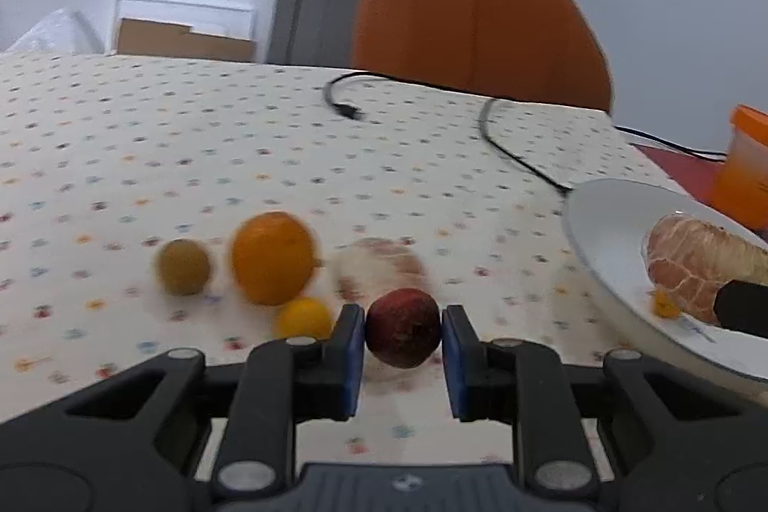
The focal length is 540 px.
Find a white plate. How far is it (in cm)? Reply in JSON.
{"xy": [607, 218], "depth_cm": 35.1}
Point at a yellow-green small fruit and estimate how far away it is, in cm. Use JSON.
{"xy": [184, 261], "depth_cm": 22.3}
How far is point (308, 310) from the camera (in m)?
0.214
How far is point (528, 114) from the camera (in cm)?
57.6
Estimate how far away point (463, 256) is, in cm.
30.8
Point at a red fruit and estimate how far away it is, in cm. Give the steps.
Location: (401, 332)
Opposite edges: (403, 288), (403, 367)
Span in pixels = 367 - 288 = 79 px
Physical span ≈ 2.2 cm
Distance from the camera = focal length · physical span / span in pixels = 540 · 2.2 / 79 = 15.0 cm
